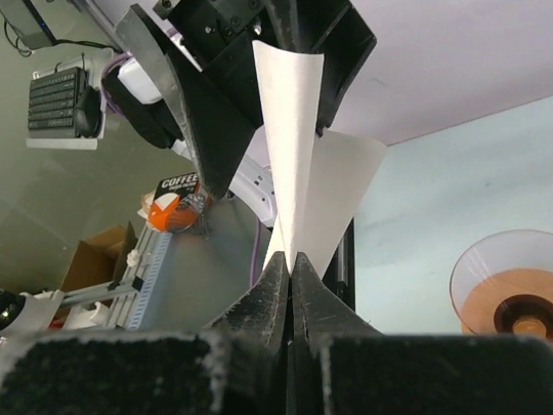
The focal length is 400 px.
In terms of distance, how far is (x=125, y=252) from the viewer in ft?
4.42

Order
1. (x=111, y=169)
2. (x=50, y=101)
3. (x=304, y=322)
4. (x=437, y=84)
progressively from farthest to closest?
(x=111, y=169), (x=50, y=101), (x=437, y=84), (x=304, y=322)

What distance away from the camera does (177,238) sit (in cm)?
101.0

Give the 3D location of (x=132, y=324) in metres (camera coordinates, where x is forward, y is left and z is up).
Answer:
(0.869, 0.309, -0.251)

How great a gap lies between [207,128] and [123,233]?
1.29 meters

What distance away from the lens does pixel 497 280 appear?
39.7cm

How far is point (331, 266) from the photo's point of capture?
70.4 centimetres

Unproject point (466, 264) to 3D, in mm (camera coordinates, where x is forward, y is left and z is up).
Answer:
(365, -178, -54)

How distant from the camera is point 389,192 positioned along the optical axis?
2.455 feet

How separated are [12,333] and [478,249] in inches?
39.52

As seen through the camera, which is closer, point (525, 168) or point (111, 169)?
point (525, 168)

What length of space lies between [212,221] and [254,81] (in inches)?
29.36

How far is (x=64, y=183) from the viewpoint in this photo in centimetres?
179.7

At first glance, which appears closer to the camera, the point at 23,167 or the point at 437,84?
the point at 437,84

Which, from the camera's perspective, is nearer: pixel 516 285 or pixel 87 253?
pixel 516 285

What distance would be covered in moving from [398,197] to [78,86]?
0.66 m

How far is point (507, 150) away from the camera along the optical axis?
67.2 cm

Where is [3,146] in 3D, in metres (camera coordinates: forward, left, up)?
(1.638, 1.091, 0.246)

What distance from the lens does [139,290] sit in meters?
0.94

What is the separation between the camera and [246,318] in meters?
0.09

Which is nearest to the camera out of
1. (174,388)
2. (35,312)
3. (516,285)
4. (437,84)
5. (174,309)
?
(174,388)

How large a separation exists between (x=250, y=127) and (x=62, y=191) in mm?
1807

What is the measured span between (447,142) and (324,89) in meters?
0.65
